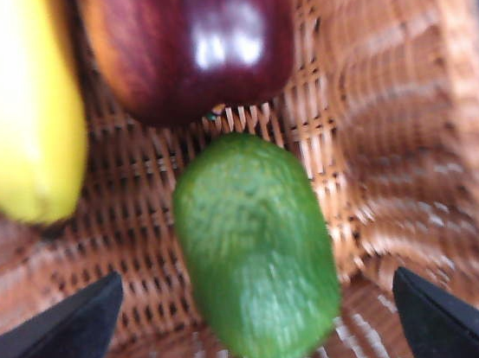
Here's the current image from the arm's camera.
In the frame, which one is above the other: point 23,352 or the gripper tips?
The gripper tips
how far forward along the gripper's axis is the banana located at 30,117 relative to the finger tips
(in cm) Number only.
1.8
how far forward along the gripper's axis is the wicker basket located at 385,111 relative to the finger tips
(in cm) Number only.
4.1
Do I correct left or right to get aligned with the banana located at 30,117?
left
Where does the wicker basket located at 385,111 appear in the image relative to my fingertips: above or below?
Above
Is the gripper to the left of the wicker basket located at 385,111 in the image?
Yes
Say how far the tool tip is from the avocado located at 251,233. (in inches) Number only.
0.7
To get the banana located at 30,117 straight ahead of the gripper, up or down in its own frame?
up
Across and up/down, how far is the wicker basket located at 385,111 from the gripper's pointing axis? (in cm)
right by 4.5 / up by 4.6
